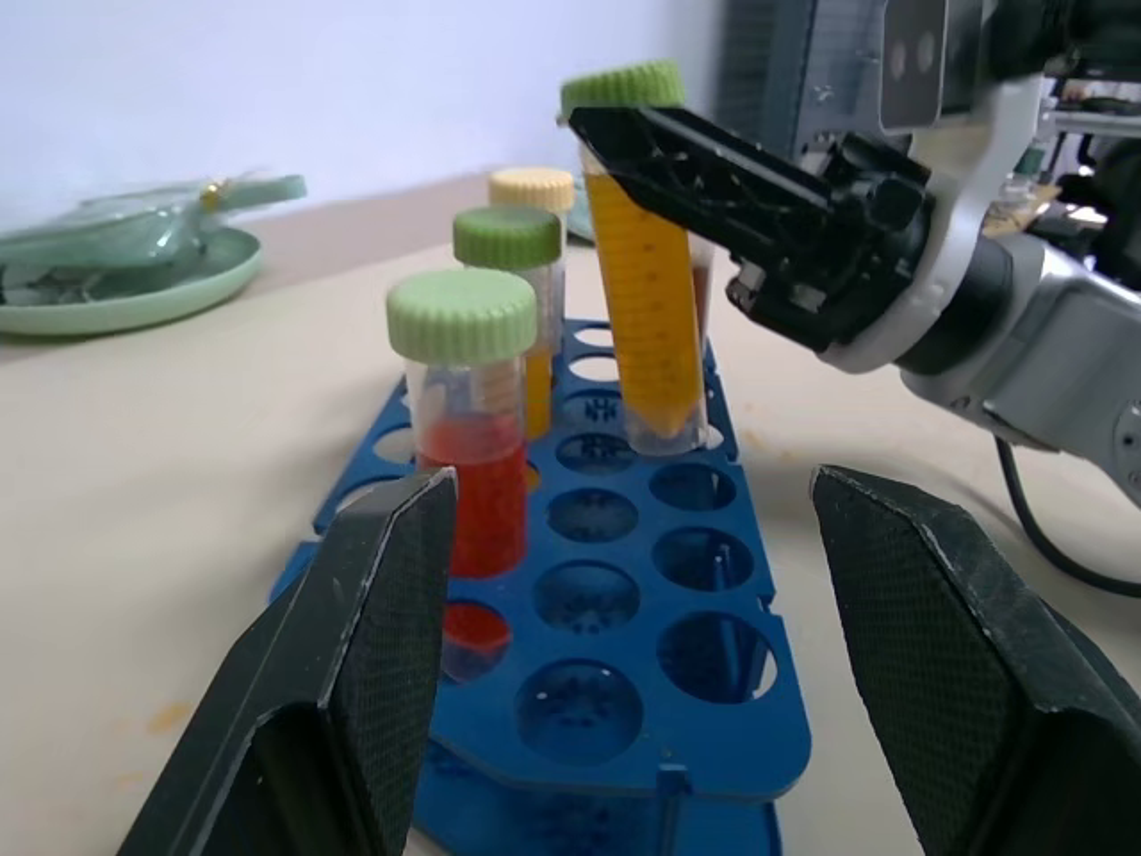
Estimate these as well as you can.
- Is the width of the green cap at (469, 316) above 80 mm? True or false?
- False.
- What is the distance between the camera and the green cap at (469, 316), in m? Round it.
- Close to 0.15 m.
